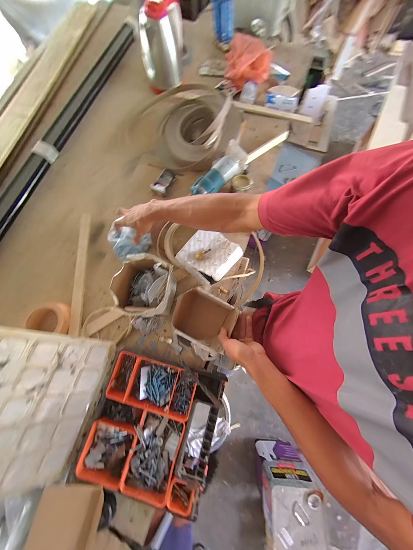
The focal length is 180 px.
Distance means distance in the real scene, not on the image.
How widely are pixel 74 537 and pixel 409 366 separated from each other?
0.687 m

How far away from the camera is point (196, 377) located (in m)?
0.454

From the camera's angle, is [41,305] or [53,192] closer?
[41,305]

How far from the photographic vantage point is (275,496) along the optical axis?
0.788m

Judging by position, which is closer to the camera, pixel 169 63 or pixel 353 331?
pixel 353 331

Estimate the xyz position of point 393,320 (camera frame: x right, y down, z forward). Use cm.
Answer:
(20.2, 4.9, 19.2)

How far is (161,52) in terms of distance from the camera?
689mm

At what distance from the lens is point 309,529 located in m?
0.760

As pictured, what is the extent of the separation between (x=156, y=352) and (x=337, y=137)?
2.263m

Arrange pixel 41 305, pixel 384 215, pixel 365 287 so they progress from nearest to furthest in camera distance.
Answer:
pixel 384 215 → pixel 365 287 → pixel 41 305

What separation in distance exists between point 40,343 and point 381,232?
1.987 feet

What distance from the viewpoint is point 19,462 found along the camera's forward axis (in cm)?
35.2

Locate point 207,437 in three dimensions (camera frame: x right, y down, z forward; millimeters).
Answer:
(3, 396, 433)

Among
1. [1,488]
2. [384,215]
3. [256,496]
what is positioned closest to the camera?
[384,215]

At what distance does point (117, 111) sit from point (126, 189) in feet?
1.205

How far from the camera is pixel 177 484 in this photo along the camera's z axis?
41.6cm

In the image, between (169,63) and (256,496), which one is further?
(256,496)

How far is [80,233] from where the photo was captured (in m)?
0.591

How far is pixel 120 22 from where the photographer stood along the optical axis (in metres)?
0.834

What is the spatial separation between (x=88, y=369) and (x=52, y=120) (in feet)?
3.563

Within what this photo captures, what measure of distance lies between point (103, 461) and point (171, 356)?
0.268 metres

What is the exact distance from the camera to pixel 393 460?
19.5cm

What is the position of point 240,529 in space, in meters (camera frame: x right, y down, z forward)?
(0.191, 1.438, 1.002)
